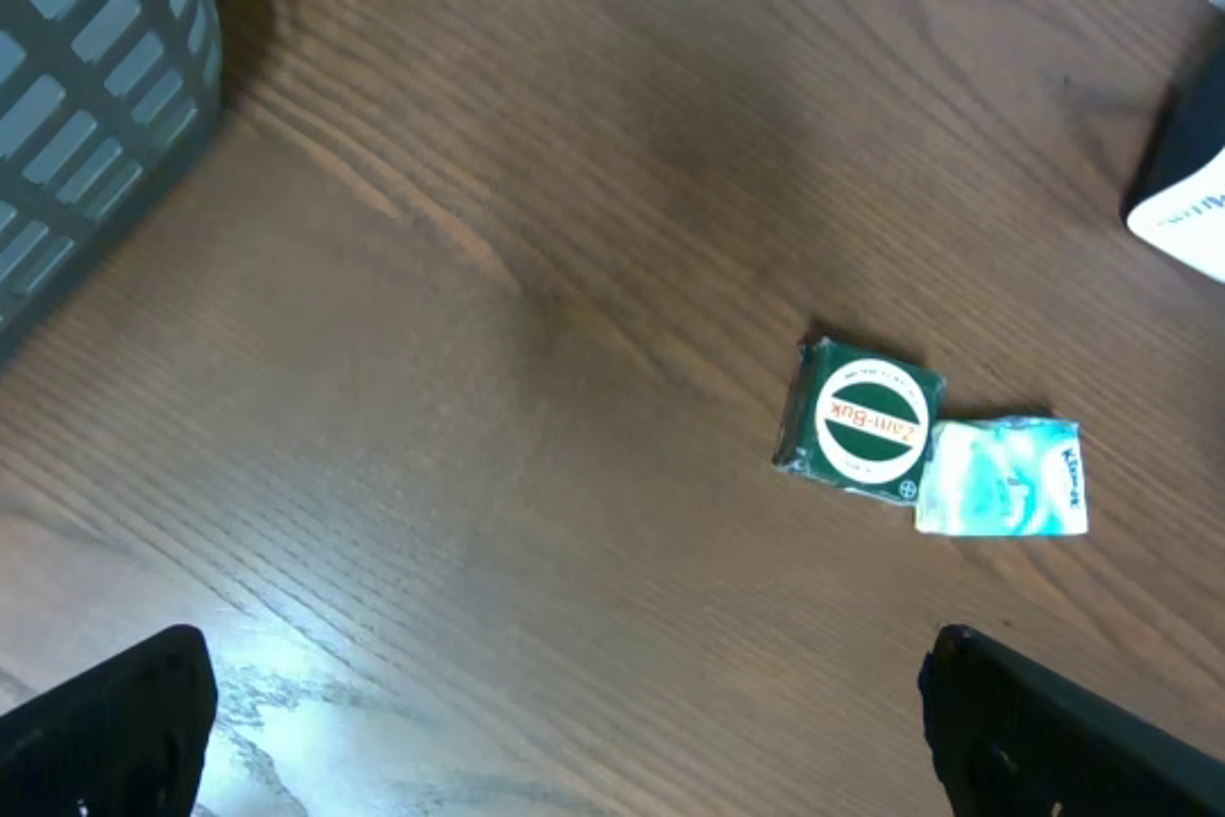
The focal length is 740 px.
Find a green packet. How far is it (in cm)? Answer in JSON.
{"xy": [860, 411], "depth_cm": 33.1}
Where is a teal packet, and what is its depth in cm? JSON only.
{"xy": [1001, 489], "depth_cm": 33.2}
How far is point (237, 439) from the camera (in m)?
0.318
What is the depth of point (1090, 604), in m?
0.369
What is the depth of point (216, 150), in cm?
32.6
